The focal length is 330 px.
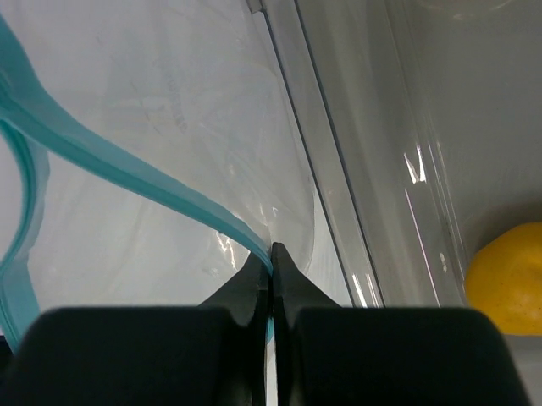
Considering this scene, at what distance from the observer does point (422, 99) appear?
0.224 m

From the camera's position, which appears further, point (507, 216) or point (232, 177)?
point (232, 177)

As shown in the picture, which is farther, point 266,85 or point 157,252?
point 157,252

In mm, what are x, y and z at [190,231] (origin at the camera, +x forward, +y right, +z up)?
(320, -81, -24)

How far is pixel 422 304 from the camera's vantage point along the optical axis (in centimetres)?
25.9

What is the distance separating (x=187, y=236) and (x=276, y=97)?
156 mm

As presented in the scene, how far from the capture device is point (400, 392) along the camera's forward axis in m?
0.029

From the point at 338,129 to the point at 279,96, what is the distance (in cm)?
5.4

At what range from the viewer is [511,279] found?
18.6 cm

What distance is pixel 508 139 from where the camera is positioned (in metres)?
0.214

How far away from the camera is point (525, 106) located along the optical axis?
0.207 metres

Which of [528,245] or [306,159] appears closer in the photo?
[528,245]

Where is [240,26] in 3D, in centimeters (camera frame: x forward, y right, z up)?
(25.5, -2.7, 14.0)

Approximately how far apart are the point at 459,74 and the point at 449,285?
15.1 centimetres

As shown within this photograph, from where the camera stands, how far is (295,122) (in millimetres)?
261

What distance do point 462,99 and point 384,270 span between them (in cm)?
13.5

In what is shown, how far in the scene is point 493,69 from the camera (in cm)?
20.7
